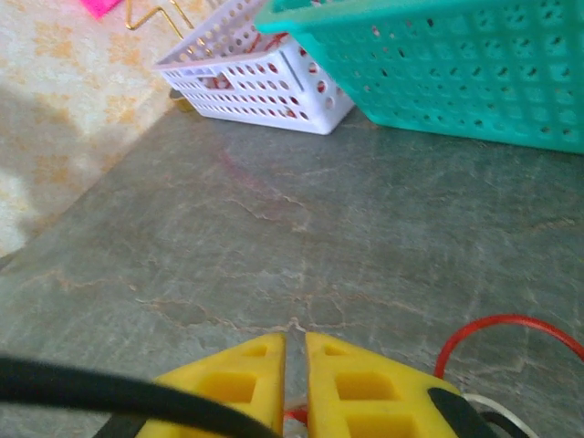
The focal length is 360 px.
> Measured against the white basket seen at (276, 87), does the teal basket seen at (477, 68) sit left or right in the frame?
right
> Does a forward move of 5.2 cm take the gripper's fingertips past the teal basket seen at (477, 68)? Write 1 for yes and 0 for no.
0
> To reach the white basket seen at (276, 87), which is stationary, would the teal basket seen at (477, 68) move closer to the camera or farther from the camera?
farther
